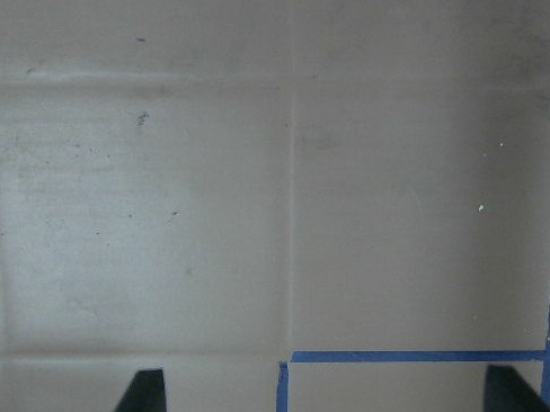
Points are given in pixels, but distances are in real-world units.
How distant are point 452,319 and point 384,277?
0.072 metres

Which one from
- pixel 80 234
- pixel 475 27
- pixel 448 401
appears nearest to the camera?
pixel 475 27

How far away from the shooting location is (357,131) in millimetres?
427

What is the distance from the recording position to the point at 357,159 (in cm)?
43.2

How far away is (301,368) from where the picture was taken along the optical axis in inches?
18.38

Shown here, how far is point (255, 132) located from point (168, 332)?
0.190 meters

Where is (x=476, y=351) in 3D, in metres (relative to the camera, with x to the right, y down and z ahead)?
(0.179, 0.130, 0.465)

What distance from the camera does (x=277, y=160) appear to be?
43.2 cm

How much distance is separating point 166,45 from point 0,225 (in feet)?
0.670

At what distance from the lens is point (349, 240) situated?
445mm

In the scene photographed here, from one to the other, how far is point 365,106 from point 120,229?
0.228 metres

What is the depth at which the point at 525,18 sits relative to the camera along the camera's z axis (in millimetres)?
411

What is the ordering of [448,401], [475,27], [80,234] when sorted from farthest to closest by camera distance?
1. [448,401]
2. [80,234]
3. [475,27]

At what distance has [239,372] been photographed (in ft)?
1.533

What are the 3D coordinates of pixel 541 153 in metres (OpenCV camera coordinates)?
(0.222, -0.044, 0.432)

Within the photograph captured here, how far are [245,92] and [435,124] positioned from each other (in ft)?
0.518

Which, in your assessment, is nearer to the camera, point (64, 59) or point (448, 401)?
point (64, 59)

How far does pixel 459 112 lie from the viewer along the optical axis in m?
0.425

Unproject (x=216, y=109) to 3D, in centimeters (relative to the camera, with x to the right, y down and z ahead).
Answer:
(-4.7, -7.8, 42.3)

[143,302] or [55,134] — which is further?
[143,302]

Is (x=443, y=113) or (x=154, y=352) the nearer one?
(x=443, y=113)

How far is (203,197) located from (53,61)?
6.31 inches

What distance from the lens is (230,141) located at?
42.8 cm
